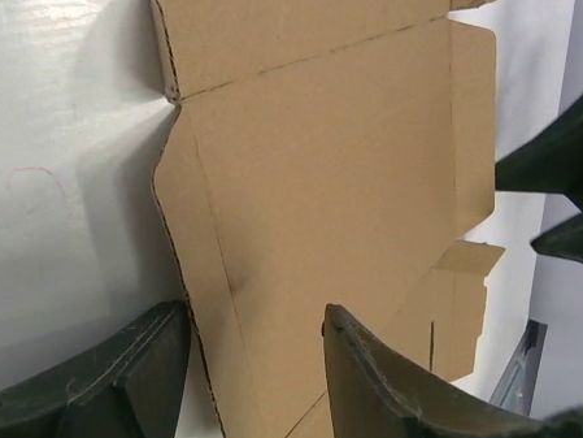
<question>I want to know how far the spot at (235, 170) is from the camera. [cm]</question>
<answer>I'd estimate 16.0 cm.</answer>
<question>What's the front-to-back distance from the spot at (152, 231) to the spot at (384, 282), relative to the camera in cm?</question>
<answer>Something like 12.9 cm.</answer>
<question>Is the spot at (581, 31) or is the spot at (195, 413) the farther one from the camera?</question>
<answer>I think the spot at (581, 31).</answer>
